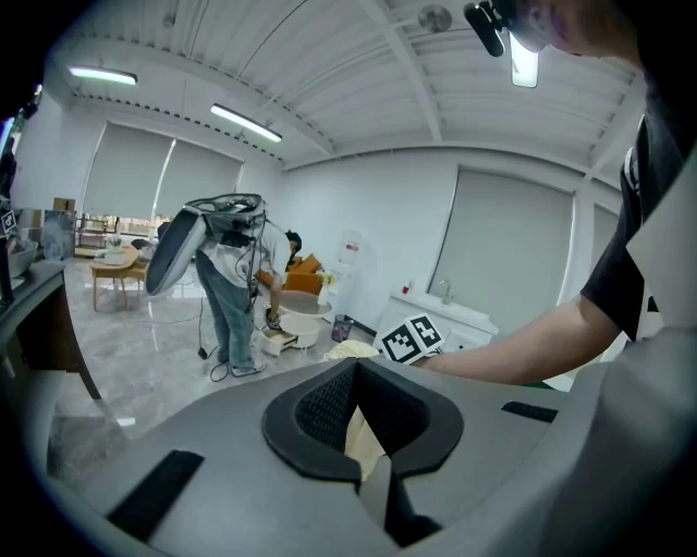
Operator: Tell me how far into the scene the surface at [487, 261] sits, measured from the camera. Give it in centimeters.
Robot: 156.1
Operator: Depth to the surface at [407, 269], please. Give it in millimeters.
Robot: 2006
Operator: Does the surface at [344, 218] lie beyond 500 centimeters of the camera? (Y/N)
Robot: N
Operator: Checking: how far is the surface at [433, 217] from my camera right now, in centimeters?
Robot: 183.9
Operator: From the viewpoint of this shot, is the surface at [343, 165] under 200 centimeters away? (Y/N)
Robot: N
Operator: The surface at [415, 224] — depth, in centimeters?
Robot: 196.4
